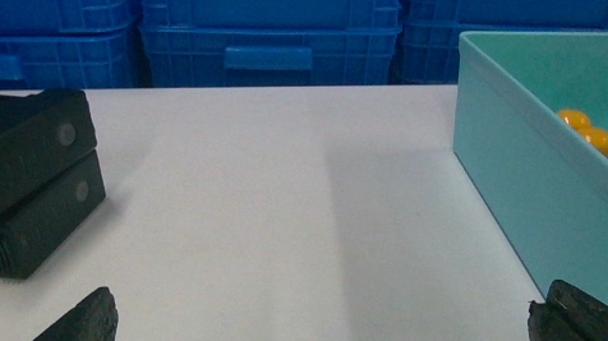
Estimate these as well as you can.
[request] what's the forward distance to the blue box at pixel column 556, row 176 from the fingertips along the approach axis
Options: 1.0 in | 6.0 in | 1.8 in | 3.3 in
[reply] 6.0 in
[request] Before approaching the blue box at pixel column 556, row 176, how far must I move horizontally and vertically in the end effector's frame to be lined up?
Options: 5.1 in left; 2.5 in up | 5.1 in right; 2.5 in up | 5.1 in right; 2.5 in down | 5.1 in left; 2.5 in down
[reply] 5.1 in right; 2.5 in down
